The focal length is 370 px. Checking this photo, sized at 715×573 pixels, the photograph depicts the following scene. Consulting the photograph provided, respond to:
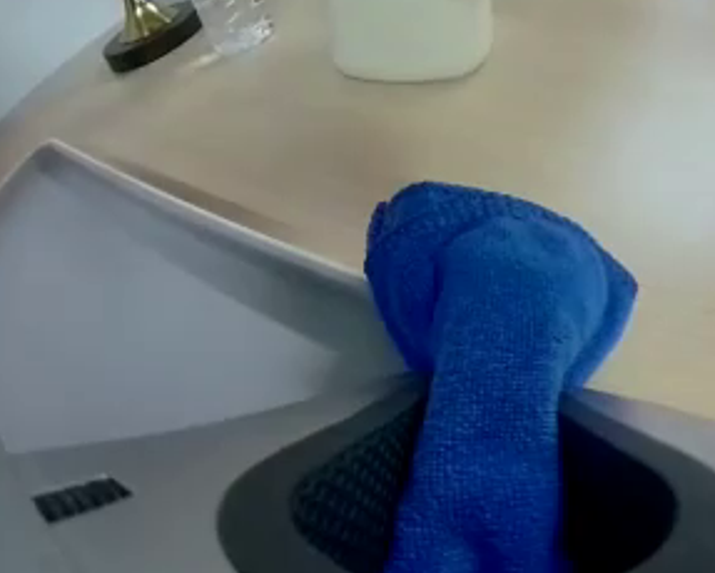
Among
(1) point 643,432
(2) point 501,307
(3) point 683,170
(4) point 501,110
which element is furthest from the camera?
(4) point 501,110

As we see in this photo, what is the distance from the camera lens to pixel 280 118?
0.252m

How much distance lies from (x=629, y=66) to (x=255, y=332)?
0.289 metres

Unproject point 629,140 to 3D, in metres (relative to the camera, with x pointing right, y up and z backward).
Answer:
(0.149, 0.078, -0.160)

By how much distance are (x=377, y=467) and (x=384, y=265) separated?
0.063 m

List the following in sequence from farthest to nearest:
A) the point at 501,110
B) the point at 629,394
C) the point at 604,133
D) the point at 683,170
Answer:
the point at 501,110 > the point at 604,133 > the point at 683,170 > the point at 629,394

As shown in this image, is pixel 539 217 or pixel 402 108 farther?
pixel 402 108

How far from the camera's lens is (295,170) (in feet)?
0.720

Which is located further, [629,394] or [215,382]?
[215,382]

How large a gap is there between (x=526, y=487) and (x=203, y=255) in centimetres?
16.6

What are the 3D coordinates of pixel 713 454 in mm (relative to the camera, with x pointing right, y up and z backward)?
(61, -36, -48)

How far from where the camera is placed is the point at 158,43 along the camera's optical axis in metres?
0.370

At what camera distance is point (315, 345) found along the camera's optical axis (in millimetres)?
151

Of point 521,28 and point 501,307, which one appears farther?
point 521,28

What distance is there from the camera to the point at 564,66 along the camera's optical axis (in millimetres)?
204

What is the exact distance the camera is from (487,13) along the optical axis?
0.199 m

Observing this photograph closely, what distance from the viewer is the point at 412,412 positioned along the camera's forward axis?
9.2 cm

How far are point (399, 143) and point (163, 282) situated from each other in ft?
0.472

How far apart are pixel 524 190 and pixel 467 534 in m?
0.150

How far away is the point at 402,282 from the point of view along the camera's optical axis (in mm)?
122

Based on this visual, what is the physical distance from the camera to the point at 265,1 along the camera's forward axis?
395 millimetres

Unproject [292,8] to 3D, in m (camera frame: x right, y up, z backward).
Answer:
(-0.092, 0.295, -0.359)

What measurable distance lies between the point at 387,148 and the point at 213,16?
0.240 m
